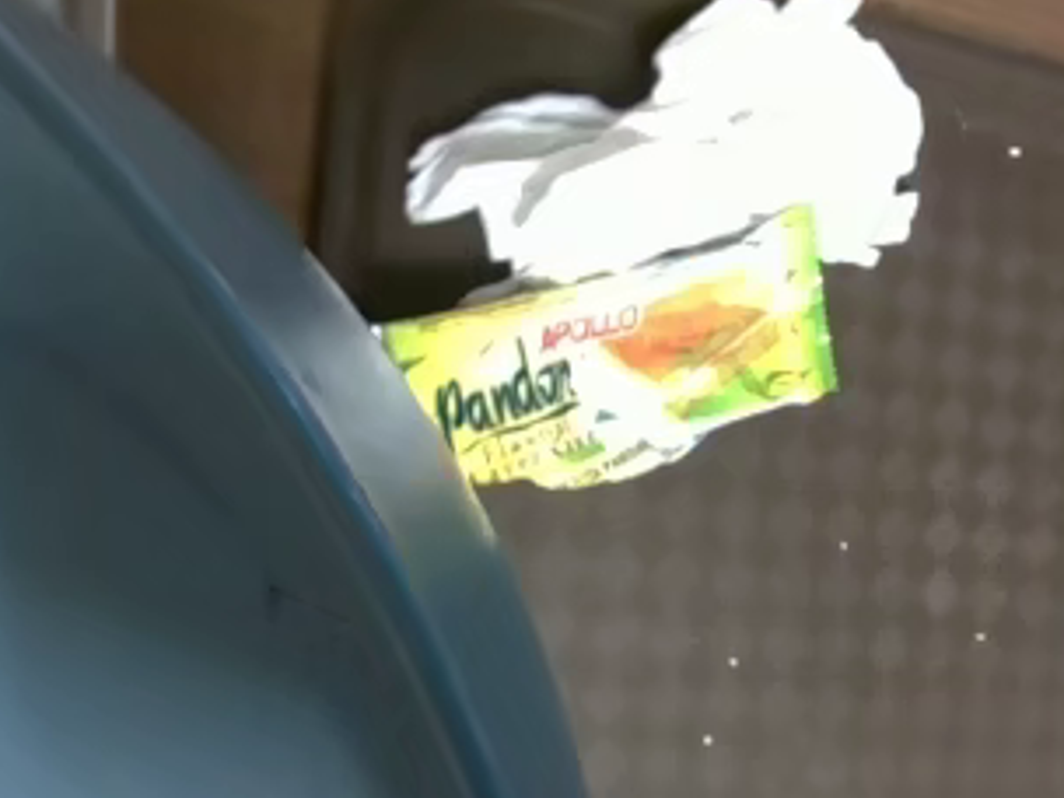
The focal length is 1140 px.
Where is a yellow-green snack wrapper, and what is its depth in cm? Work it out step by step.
Position in the image: (572, 379)
Opposite edges: (597, 280), (651, 465)
Span in pixels = sqrt((651 - 597)^2 + (465 - 280)^2) = 193 px
Actual span ≈ 5.2 cm
Depth = focal length * actual span / span in pixels = 1140 * 5.2 / 193 = 30.7 cm
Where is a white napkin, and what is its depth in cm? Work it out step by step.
Position in the image: (775, 124)
Opposite edges: (427, 140), (917, 112)
Span in pixels = sqrt((917 - 427)^2 + (140 - 112)^2) = 491 px
Actual span ≈ 13.1 cm
Depth = focal length * actual span / span in pixels = 1140 * 13.1 / 491 = 30.4 cm
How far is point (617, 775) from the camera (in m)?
0.313
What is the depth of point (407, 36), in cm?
28.8
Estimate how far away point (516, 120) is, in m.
0.290
